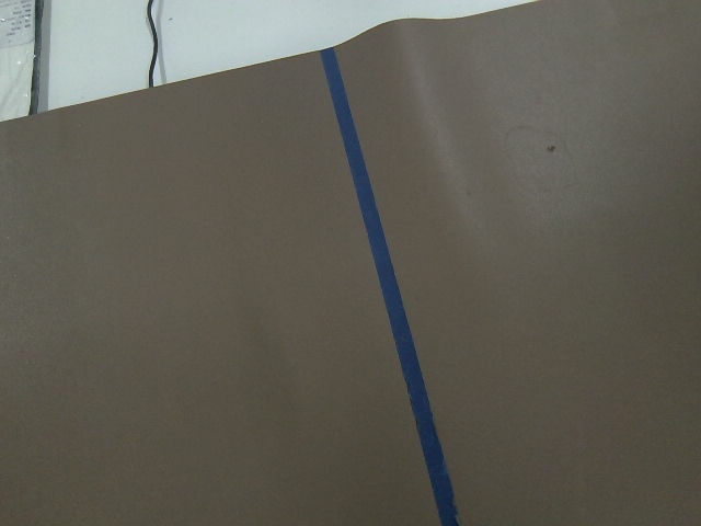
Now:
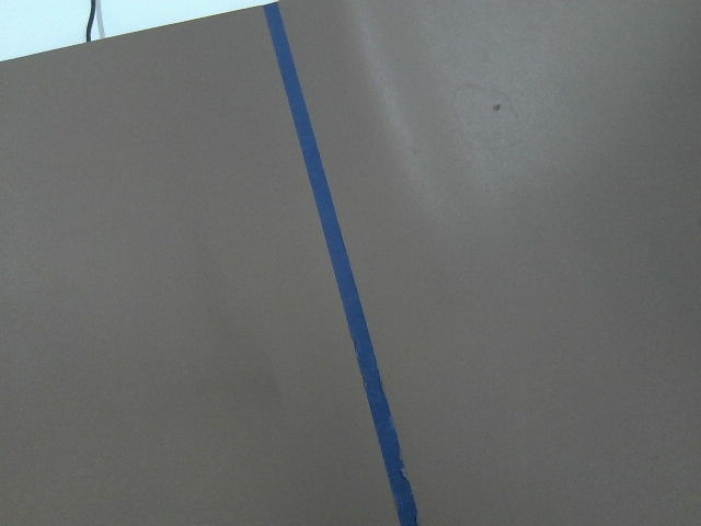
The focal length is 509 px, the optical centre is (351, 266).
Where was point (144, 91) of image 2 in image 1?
[205, 132]
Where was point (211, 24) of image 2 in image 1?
[270, 69]
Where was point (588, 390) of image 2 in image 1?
[650, 440]
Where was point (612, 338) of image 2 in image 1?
[675, 386]
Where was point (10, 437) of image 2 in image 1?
[71, 466]
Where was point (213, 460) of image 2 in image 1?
[265, 498]
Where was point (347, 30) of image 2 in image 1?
[401, 73]
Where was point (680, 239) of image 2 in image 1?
out of view
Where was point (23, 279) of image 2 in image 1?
[88, 312]
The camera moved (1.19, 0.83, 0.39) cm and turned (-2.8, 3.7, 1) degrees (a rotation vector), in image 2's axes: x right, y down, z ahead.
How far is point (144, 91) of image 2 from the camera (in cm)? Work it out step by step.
Match in image 1: (205, 132)
Lens distortion: small
With the camera's turn undone = (205, 132) rotated by (2.8, -3.7, -1) degrees = (164, 105)
Parallax in x = 164 - 144 = 20 px
Pixels from centre = 164 - 351 = -187 px
Depth = (focal length * move right - pixels from centre * move ahead) / parallax = (509 * 1.19 - (-187) * 0.39) / 20 = (605.71 - (-72.93)) / 20 = 678.64 / 20 = 33.9 cm
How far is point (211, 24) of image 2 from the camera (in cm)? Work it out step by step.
Match in image 1: (270, 69)
Lens distortion: small
With the camera's turn undone = (270, 69) rotated by (2.8, -3.7, -1) degrees = (230, 39)
Parallax in x = 230 - 211 = 19 px
Pixels from centre = 230 - 351 = -121 px
Depth = (focal length * move right - pixels from centre * move ahead) / parallax = (509 * 1.19 - (-121) * 0.39) / 19 = (605.71 - (-47.19)) / 19 = 652.9 / 19 = 34.4 cm
